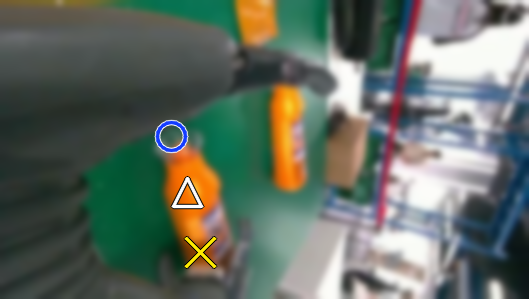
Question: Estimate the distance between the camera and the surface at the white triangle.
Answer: ~35.4cm.

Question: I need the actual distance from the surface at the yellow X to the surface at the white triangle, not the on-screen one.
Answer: ~10.1cm.

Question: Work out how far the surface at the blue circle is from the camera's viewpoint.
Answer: ~35.9cm.

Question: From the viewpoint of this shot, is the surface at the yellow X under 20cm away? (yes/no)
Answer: No.

